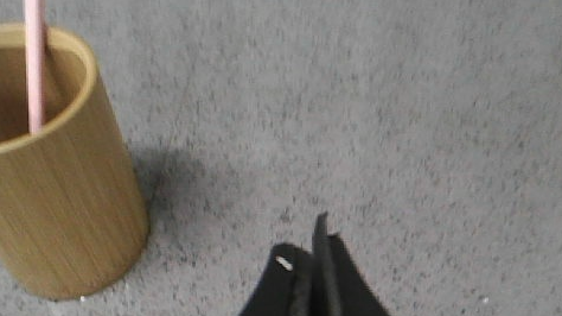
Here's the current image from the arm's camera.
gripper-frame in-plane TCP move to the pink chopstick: Left by 0.124 metres and up by 0.014 metres
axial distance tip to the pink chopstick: 0.168 metres
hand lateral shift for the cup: Left by 0.111 metres
